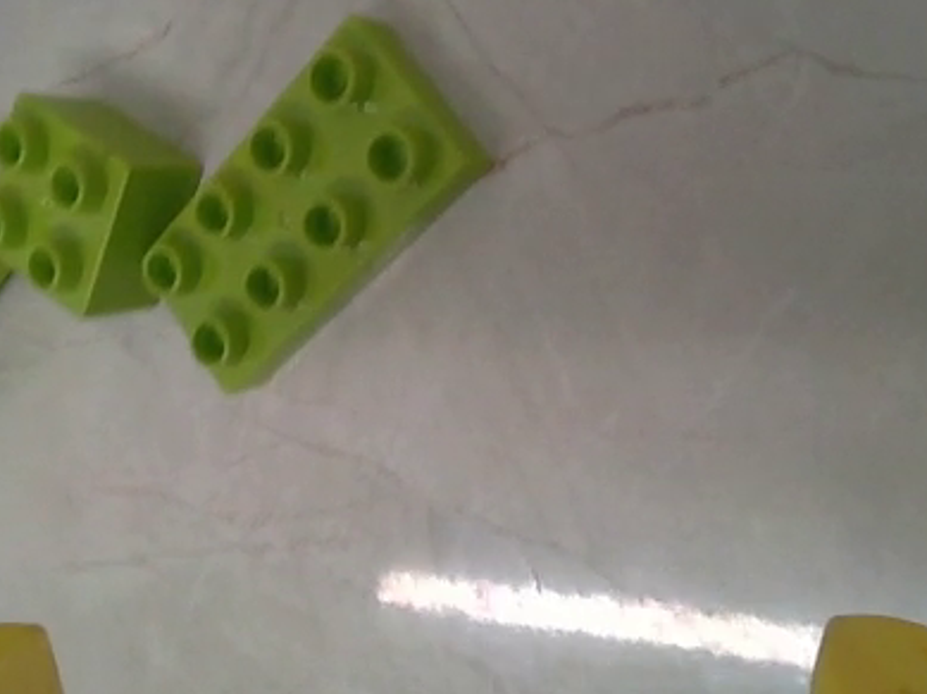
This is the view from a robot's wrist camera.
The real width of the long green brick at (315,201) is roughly 0.031 m.
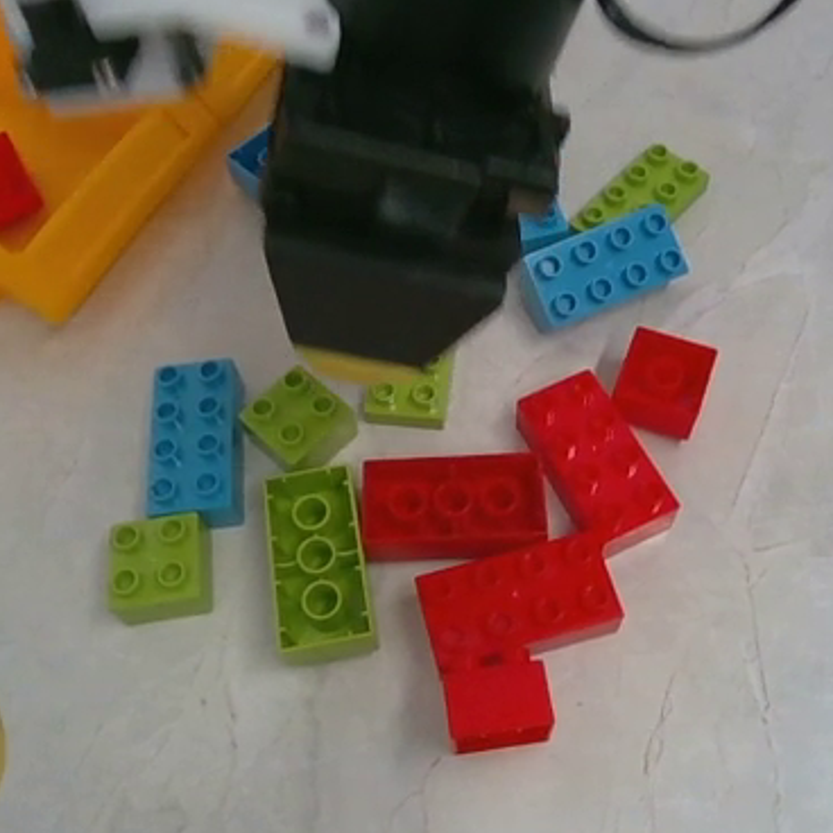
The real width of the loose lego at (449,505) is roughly 0.036 m.
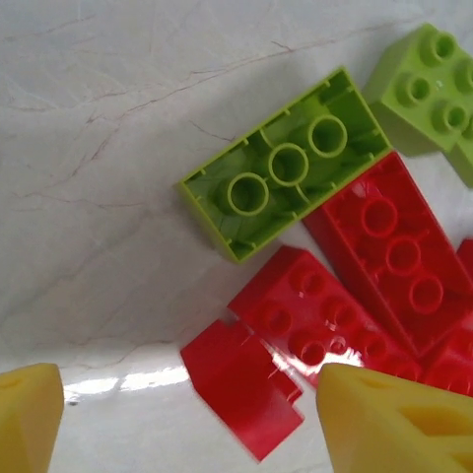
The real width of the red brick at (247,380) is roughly 0.024 m.
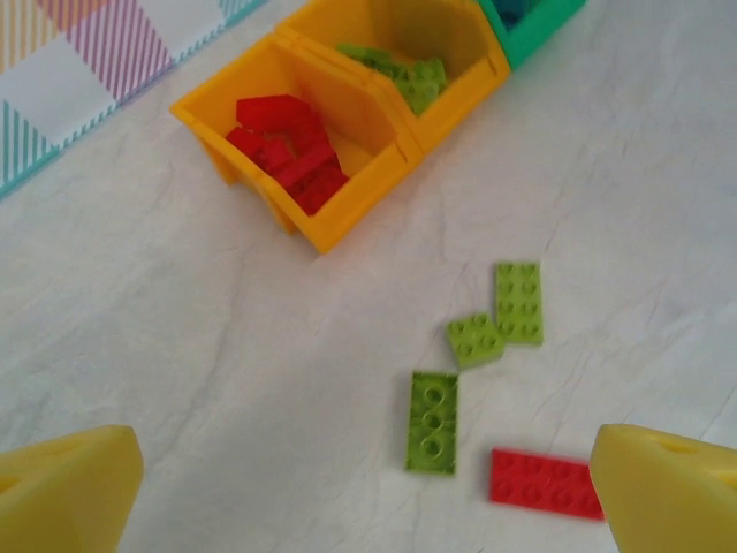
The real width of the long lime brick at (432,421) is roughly 0.030 m.
